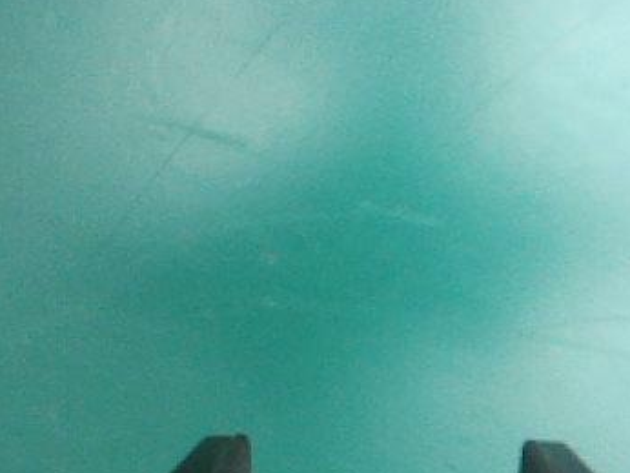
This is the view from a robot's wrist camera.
* **range to the surface at 354,4:** 5.9in
* **Euclidean the surface at 70,228–the surface at 304,153:** 1.7in
* **depth of the surface at 304,153:** 6.2in
* **the surface at 48,326 depth (from camera):** 6.7in
* **direct distance the surface at 255,381–the surface at 354,4:** 2.8in
* **the surface at 70,228 depth from viewpoint:** 6.5in
* **viewer distance to the surface at 341,446:** 6.8in
